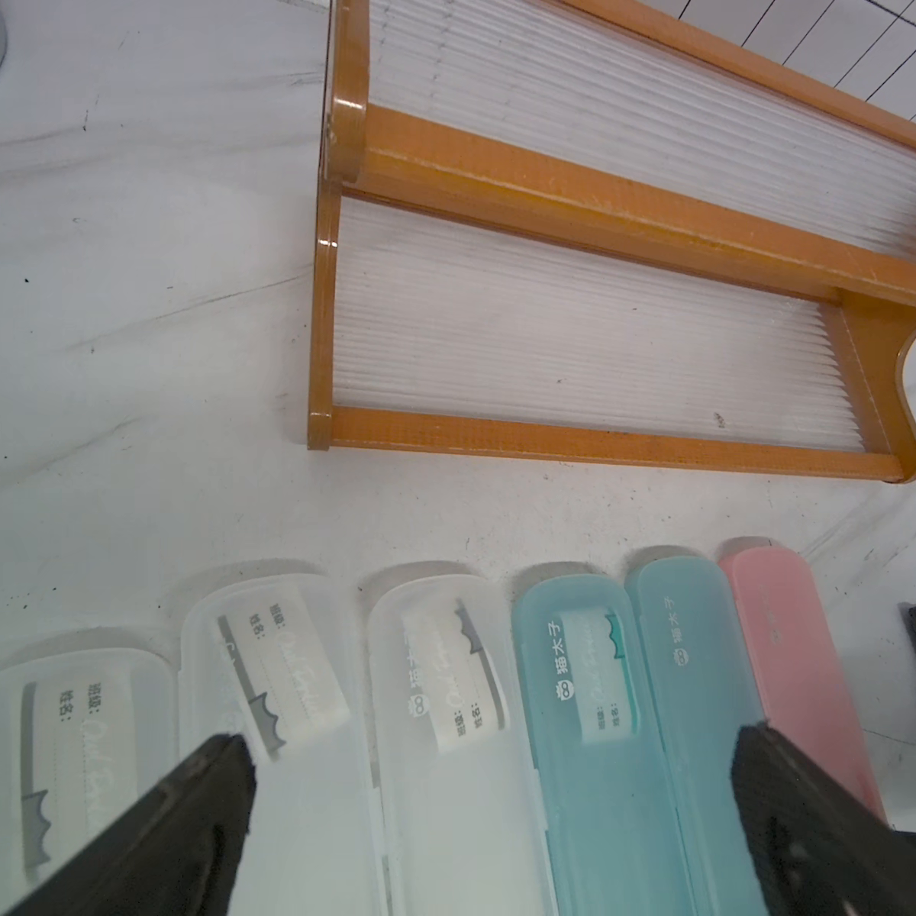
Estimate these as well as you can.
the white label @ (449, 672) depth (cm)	27.1
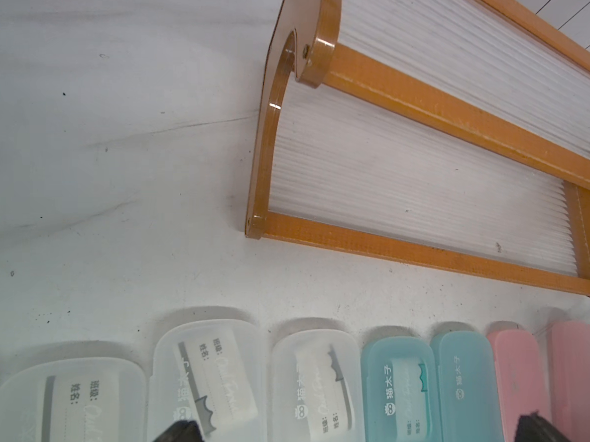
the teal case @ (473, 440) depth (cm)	32.8
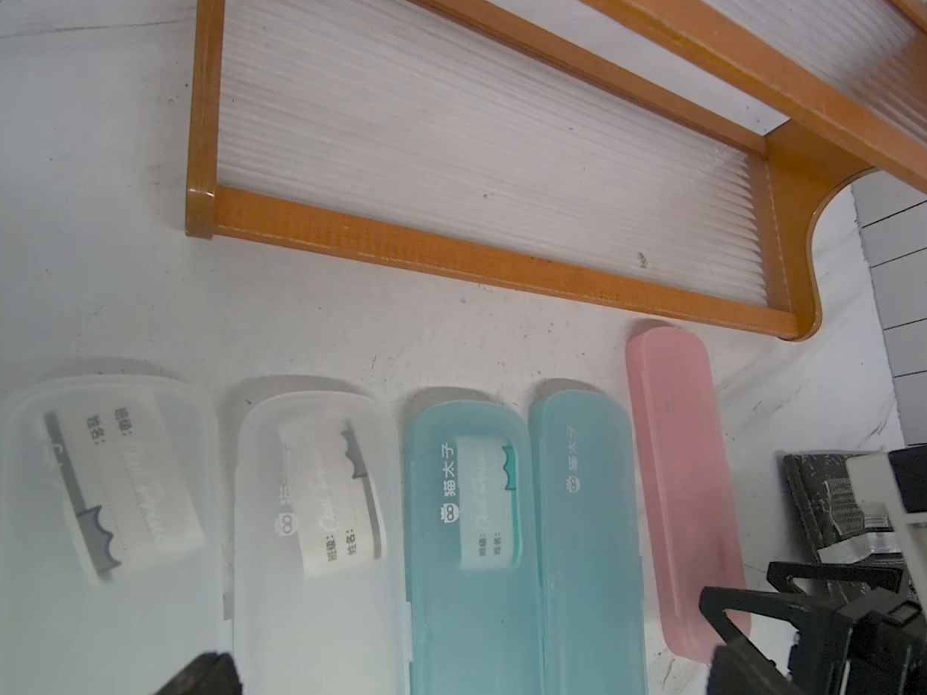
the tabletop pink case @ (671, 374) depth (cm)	37.3
